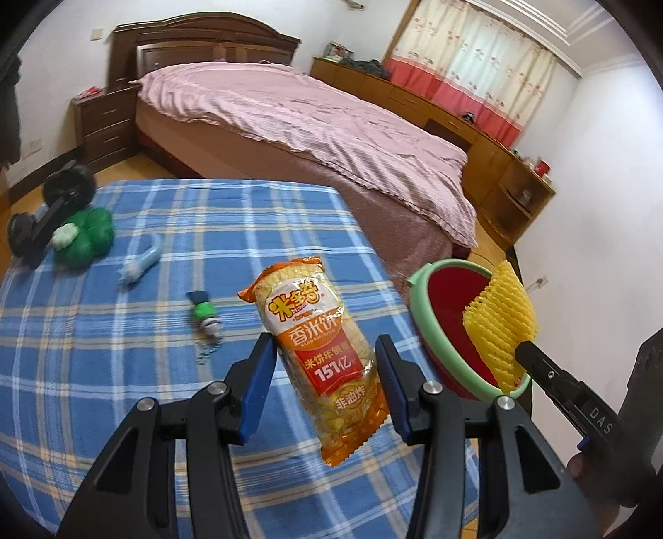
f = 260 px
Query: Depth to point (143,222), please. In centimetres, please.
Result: 26.4
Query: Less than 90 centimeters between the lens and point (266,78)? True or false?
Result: False
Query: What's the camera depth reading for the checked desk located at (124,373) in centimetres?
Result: 15.4
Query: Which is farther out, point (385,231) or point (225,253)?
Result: point (385,231)
